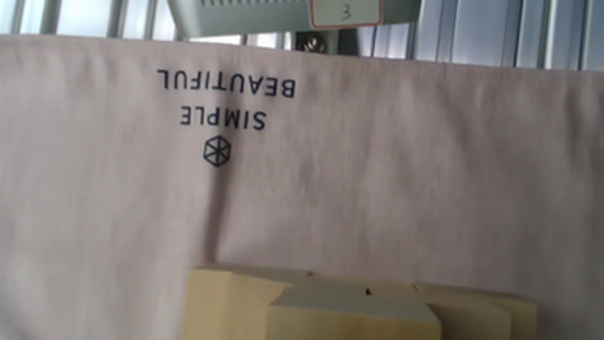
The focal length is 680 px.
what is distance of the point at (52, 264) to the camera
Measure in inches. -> 16.4
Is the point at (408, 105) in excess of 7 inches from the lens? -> yes
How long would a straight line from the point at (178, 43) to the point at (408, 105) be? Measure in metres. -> 0.142
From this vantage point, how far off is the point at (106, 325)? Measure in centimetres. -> 41.0
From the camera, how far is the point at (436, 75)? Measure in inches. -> 16.0
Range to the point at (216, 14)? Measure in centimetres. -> 23.5
